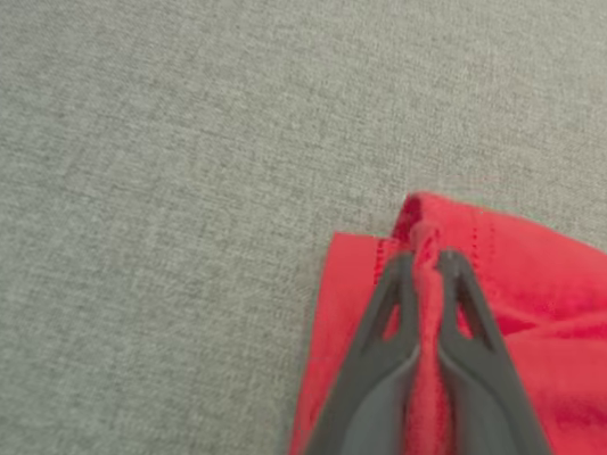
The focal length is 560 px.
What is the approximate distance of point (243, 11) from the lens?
0.597 feet

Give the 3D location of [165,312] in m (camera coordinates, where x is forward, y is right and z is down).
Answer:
(0.124, -0.028, 0.018)

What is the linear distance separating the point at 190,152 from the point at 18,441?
0.073m

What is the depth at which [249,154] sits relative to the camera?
150 mm

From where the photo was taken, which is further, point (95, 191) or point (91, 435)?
point (95, 191)

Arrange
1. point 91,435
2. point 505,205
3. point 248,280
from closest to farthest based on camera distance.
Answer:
point 91,435
point 248,280
point 505,205

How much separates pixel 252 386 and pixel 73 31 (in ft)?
0.359

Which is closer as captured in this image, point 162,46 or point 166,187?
point 166,187

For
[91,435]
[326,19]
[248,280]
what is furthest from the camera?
[326,19]

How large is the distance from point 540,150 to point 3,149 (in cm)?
14.6

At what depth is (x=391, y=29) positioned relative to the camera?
19.2cm

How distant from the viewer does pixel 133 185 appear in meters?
0.139

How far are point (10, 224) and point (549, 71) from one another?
6.90 inches

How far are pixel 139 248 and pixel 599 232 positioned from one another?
126mm

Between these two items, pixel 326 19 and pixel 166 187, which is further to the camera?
pixel 326 19

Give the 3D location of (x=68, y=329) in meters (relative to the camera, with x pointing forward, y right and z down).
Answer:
(0.120, -0.045, 0.020)

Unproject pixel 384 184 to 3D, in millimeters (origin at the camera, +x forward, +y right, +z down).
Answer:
(152, 22, -12)

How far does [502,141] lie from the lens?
17.0cm

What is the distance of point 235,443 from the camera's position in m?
0.112

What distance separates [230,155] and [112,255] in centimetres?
3.8

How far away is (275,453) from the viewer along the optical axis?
0.112 m

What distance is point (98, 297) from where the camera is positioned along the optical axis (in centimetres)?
12.4

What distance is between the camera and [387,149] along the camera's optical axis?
159 millimetres
